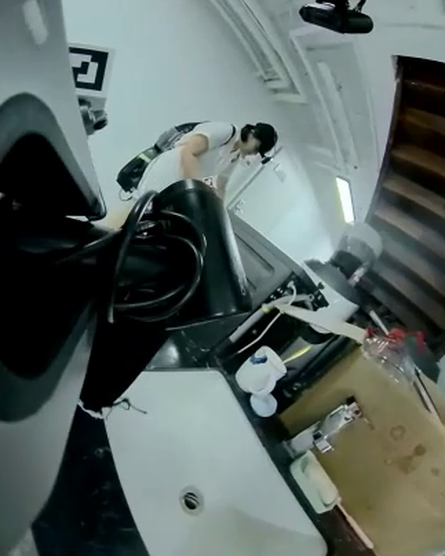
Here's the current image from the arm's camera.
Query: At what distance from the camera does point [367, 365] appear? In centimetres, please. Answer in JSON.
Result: {"result_cm": 38}
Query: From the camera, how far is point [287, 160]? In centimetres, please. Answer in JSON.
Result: {"result_cm": 252}
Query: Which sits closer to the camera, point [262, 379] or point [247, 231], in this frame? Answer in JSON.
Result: {"result": "point [262, 379]"}
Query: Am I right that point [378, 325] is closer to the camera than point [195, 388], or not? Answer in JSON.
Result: {"result": false}
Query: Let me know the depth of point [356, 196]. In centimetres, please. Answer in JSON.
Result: {"result_cm": 282}
